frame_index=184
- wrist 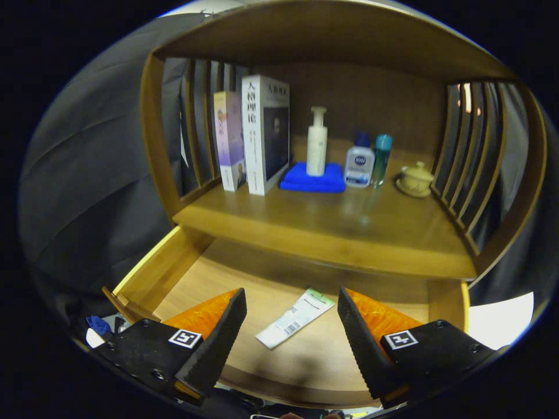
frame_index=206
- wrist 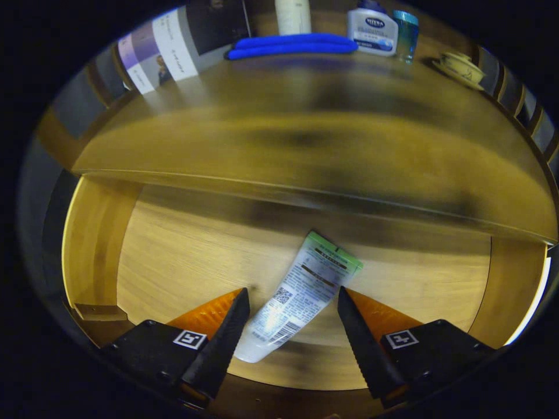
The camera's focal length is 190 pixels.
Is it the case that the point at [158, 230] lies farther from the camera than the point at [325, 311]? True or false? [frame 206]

true

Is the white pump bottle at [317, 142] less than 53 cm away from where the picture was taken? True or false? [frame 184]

true

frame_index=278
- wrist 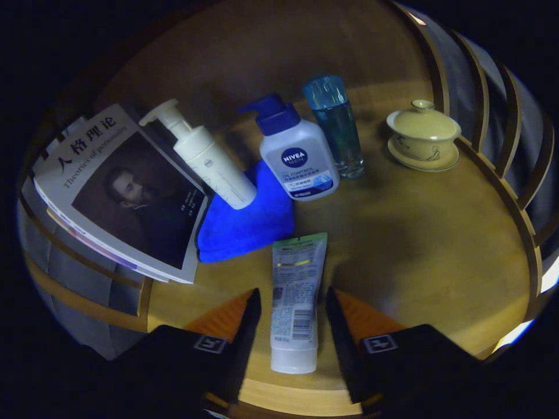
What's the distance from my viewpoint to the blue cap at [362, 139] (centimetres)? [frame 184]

approximately 34.5 cm

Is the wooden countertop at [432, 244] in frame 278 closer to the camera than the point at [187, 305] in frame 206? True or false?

true

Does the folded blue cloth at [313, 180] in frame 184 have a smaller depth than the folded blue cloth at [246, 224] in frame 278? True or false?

false

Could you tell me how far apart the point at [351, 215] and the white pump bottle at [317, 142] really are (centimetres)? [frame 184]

approximately 20.6 cm

